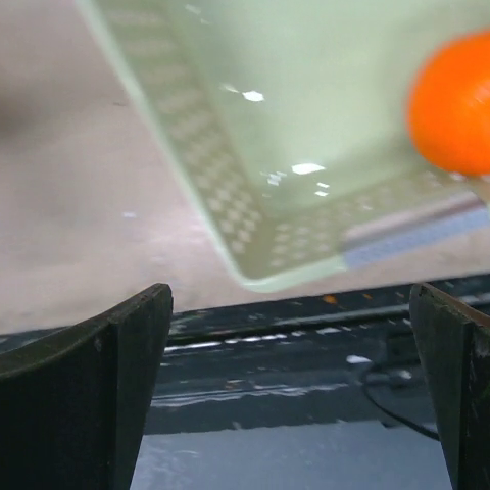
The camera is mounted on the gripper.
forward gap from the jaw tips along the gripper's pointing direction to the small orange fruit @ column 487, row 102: 9.5 centimetres
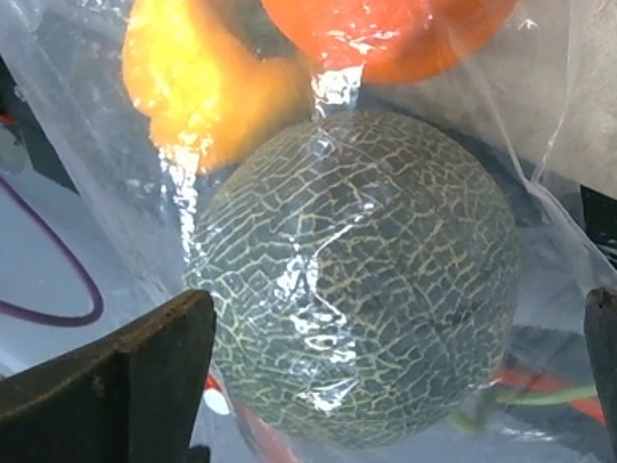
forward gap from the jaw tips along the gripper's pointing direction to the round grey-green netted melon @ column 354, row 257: 2.6 centimetres
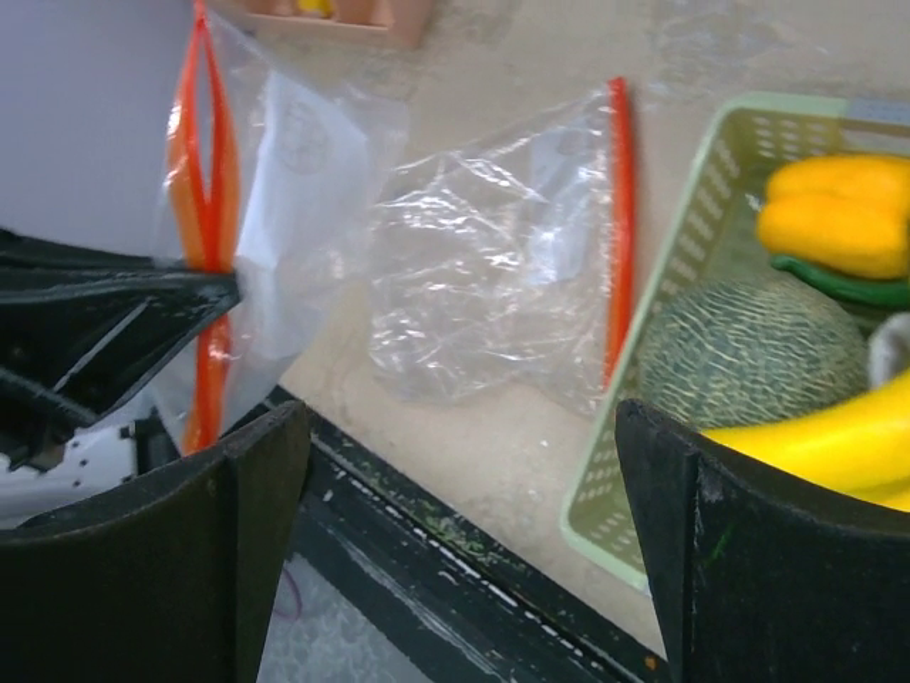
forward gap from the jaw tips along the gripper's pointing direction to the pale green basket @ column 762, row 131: 23.3 centimetres
